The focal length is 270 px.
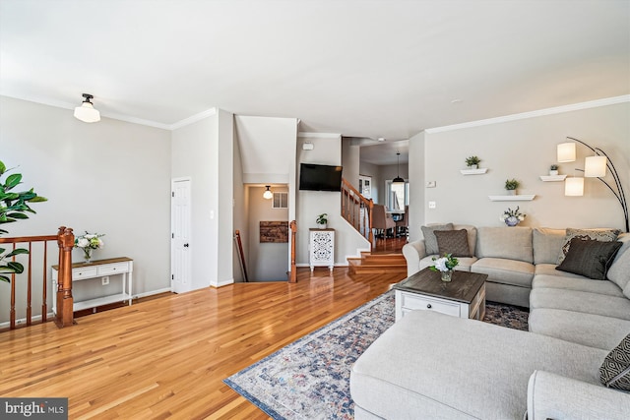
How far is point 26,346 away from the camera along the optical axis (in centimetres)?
244

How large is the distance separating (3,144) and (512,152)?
7480 mm

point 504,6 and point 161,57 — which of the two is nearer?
point 504,6

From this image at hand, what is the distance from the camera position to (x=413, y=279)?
2965 mm

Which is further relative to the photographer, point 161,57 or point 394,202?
point 394,202

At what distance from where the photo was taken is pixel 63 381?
6.53 ft

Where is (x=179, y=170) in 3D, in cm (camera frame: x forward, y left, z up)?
(512, 255, 74)

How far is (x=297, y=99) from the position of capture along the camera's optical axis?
3875 millimetres

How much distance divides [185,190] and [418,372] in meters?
4.82

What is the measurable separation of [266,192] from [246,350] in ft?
14.4

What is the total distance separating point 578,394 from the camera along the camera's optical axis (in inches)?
35.7

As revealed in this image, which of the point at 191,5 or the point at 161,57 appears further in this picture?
the point at 161,57

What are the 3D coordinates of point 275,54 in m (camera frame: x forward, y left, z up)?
(2.70, 0.40, 1.55)

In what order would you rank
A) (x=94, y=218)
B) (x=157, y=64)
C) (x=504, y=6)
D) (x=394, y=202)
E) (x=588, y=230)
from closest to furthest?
(x=504, y=6), (x=157, y=64), (x=588, y=230), (x=94, y=218), (x=394, y=202)

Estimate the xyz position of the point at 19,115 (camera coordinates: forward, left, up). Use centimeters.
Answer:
(374, 408, 130)

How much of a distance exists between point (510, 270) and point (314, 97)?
3418 mm

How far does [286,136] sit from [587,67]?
4024 millimetres

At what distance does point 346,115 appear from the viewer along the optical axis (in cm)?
456

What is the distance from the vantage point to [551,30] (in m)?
2.30

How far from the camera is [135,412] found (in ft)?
5.57

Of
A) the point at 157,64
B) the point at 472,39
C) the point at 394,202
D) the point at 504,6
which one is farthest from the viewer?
the point at 394,202

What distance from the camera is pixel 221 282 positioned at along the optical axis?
4371mm

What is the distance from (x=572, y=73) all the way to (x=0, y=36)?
5.74 metres
